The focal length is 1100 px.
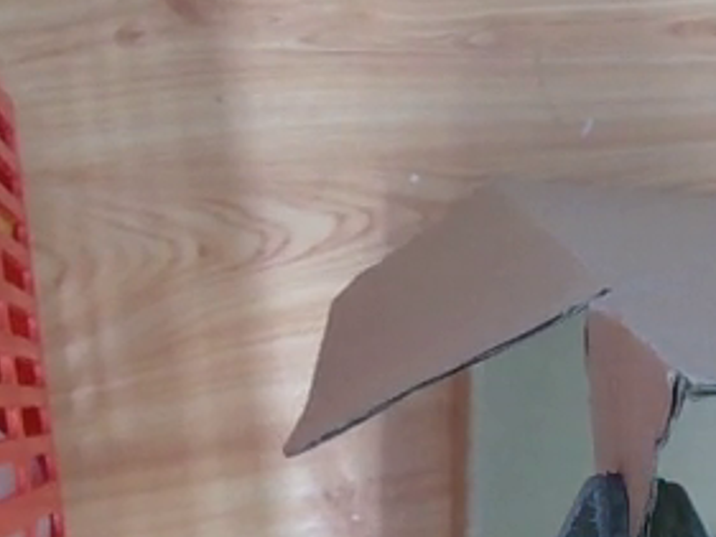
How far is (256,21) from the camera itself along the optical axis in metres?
0.401

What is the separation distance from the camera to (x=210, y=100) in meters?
0.399

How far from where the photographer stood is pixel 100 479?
39.1 cm

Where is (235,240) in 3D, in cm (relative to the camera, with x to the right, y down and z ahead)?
(-3.9, -0.9, 39.6)

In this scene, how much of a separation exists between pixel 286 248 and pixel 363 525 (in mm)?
99

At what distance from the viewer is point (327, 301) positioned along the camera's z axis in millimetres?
394

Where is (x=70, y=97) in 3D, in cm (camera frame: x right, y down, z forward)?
(-9.0, -5.4, 39.9)

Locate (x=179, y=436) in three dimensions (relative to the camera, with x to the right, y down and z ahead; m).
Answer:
(-0.057, 0.057, 0.392)

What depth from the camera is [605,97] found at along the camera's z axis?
0.398 meters

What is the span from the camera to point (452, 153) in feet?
1.304

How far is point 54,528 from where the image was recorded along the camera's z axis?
37.6 cm

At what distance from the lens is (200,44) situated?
1.314 ft

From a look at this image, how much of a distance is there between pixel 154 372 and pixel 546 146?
15.5 centimetres

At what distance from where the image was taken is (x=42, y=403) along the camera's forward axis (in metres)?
0.365

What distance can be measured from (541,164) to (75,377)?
0.172m
